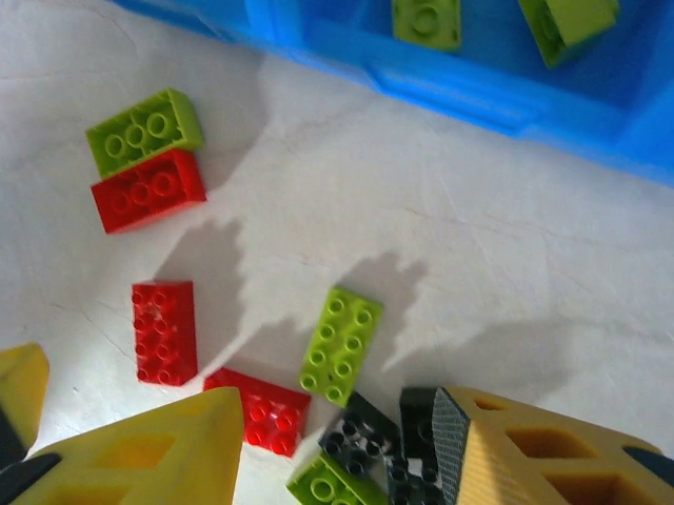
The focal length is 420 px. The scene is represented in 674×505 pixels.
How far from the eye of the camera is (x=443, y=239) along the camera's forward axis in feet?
0.731

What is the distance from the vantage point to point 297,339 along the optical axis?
0.251 meters

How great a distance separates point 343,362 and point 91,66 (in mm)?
249

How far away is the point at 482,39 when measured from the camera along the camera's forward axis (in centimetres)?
20.5

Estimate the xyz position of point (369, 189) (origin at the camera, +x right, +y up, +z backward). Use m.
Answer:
(0.021, 0.036, -0.230)

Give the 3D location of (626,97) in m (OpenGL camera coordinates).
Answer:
(0.113, 0.060, -0.158)

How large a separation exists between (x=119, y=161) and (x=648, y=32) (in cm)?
27.3

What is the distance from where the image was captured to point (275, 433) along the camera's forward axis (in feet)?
0.780

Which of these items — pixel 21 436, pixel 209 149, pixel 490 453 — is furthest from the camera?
pixel 209 149

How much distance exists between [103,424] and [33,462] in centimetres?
28.1

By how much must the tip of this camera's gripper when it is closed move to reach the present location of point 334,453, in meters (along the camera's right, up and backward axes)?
(0.000, -0.075, -0.134)

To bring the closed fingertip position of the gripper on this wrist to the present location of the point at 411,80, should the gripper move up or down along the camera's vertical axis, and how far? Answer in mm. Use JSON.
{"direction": "up", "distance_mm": 107}

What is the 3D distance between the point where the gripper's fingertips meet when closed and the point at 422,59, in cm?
13.8

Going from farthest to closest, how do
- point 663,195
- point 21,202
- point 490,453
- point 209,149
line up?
point 21,202
point 209,149
point 663,195
point 490,453

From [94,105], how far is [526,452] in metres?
0.306

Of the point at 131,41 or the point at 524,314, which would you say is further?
the point at 131,41

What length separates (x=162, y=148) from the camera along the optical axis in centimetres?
23.5

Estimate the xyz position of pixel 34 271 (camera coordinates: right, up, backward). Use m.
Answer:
(-0.217, -0.013, -0.299)

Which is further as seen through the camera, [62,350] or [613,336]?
[62,350]

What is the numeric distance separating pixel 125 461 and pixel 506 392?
0.204 m

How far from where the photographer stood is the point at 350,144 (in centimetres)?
23.1

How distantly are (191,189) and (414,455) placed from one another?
191 mm

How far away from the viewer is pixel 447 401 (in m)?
0.084

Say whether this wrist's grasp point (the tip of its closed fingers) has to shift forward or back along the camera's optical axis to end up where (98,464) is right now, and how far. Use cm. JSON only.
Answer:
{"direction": "back", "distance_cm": 3.1}

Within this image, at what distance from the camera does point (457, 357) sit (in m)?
0.227

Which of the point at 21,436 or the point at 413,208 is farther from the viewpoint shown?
the point at 413,208

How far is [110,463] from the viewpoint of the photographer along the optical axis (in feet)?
0.214
